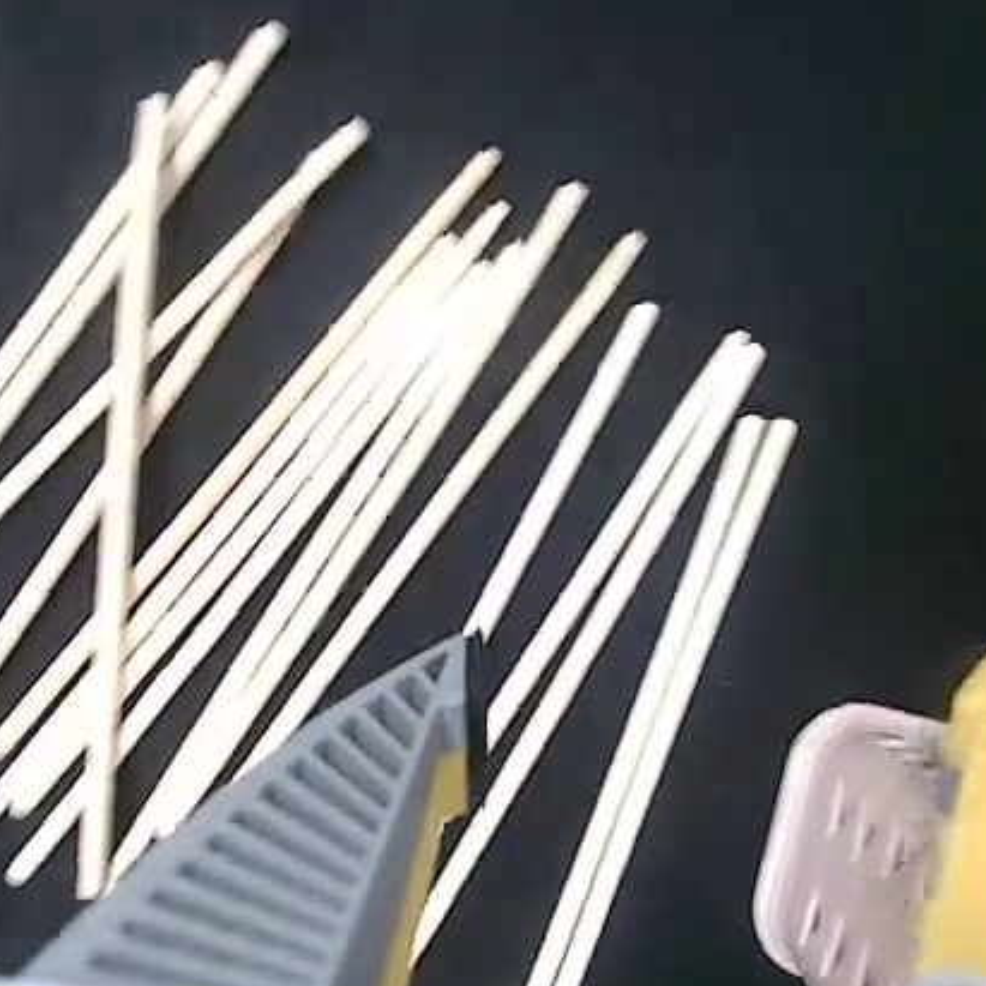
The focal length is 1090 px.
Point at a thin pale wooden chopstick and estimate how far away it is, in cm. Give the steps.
Location: (728, 377)
Edges: (436, 933), (742, 344)
Span in the image = √((742 - 436)² + (933 - 344)²) = 664 px
Physical span ≈ 17.1 cm
Distance = focal length × physical span / span in the image = 1090 × 17.1 / 664 = 28.1 cm
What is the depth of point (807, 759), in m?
0.284
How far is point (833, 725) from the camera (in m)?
0.284
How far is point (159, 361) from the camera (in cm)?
26.9
